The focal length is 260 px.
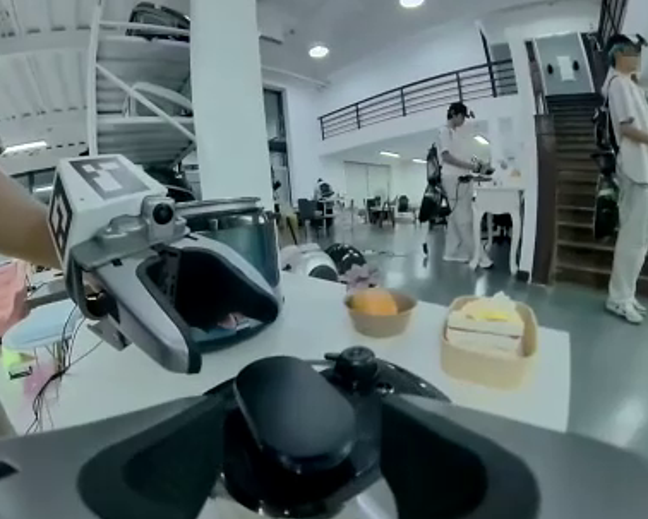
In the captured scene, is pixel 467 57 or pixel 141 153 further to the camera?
pixel 467 57

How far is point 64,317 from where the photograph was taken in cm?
65.1

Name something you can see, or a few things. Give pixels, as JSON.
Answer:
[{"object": "handle", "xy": [295, 418]}]

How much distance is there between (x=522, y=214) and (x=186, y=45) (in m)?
2.666

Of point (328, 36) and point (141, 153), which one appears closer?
point (141, 153)

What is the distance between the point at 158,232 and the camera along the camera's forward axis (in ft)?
0.595

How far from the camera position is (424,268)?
2583 mm

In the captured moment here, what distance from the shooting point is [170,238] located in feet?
0.628

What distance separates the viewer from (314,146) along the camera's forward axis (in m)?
7.037

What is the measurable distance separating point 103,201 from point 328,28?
739.4 cm

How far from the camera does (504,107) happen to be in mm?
4484

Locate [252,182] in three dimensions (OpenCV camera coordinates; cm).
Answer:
(-29.6, -32.8, 103.8)

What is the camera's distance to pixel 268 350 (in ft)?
1.205

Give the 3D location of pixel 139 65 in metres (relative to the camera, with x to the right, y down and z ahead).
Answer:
(-0.972, -1.075, 1.009)

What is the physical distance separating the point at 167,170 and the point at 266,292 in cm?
125.5

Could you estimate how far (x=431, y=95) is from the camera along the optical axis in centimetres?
548.4

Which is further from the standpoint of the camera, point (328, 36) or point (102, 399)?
point (328, 36)

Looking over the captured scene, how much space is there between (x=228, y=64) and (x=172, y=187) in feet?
2.020
